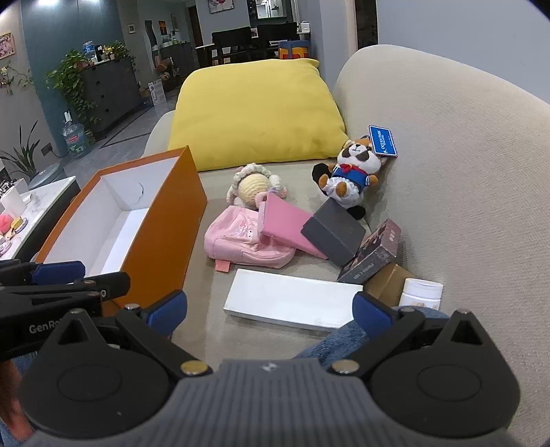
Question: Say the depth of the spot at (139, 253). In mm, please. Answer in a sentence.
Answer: The z-distance from the camera to the spot at (139, 253) is 226 millimeters.

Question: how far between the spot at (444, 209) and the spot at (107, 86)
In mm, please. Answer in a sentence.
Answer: The spot at (107, 86) lies at a distance from the spot at (444, 209) of about 3919 millimeters.

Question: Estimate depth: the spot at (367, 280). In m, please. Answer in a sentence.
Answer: The range from the camera to the spot at (367, 280) is 0.271 meters.

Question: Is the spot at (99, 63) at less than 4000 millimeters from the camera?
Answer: Yes.

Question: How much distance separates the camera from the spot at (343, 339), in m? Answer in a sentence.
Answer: From the viewpoint of this photo, the spot at (343, 339) is 0.135 meters away.

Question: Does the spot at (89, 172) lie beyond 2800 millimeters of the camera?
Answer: No.

